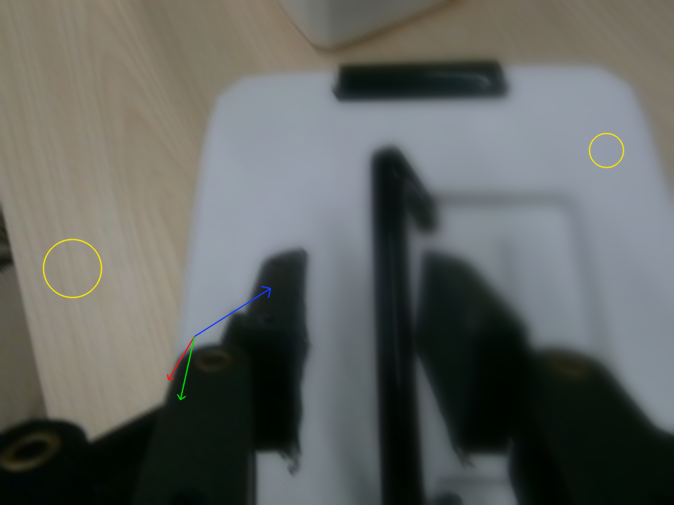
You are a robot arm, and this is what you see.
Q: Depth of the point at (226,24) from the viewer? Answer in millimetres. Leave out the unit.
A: 241
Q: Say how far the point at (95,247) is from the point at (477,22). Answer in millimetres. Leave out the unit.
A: 218
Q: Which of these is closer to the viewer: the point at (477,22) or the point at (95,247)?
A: point at (95,247)
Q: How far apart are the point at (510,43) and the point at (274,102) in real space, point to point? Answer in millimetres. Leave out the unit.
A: 127
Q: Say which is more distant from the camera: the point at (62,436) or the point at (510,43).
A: point at (510,43)
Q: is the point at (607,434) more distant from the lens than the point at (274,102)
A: no
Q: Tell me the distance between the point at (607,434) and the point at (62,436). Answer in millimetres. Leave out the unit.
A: 69
